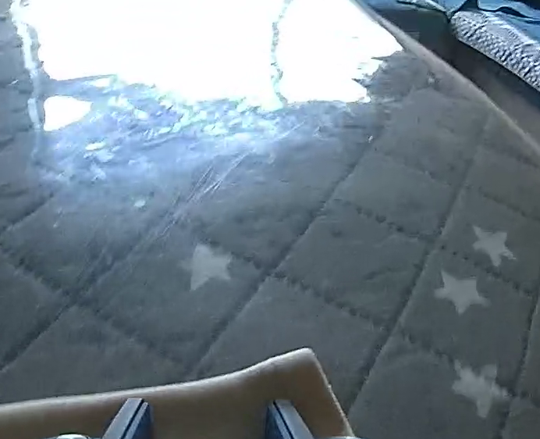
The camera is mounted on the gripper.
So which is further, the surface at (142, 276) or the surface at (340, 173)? the surface at (340, 173)
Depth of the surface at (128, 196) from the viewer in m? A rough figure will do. 0.25 m
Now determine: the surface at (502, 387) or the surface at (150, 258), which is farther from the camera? the surface at (150, 258)
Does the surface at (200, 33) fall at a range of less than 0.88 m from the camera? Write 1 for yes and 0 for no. 1
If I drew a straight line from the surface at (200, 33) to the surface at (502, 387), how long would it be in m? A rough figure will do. 0.32 m
